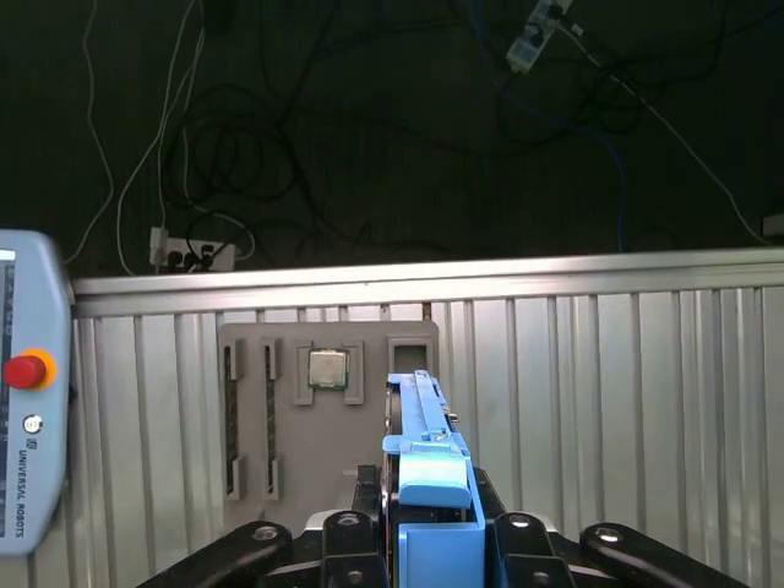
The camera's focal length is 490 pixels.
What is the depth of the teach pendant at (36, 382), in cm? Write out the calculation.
Actual size: about 28.6 cm
Edges: (36, 233), (36, 546)
Apparent size = 546 - 233 = 313 px
Depth = focal length * actual size / apparent size = 490 * 28.6 / 313 = 44.8 cm
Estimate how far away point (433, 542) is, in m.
0.115
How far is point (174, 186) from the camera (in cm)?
131.0
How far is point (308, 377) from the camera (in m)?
0.447
